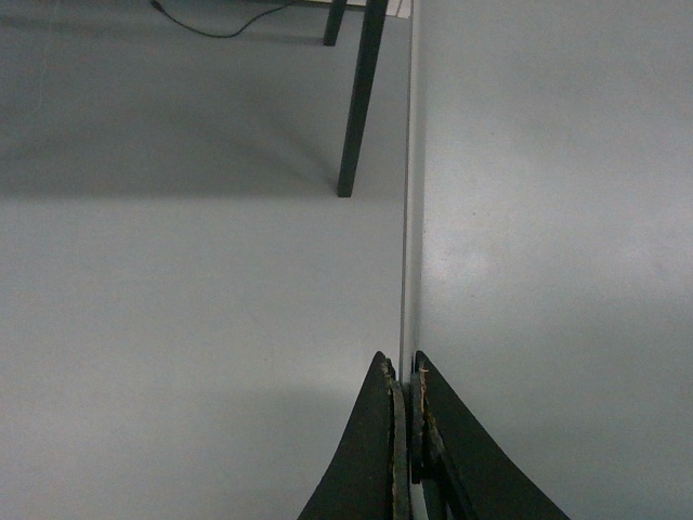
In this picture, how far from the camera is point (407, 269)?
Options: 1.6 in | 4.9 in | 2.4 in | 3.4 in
4.9 in
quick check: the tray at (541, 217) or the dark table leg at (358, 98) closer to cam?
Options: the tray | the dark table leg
the tray
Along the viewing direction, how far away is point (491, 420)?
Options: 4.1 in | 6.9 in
4.1 in
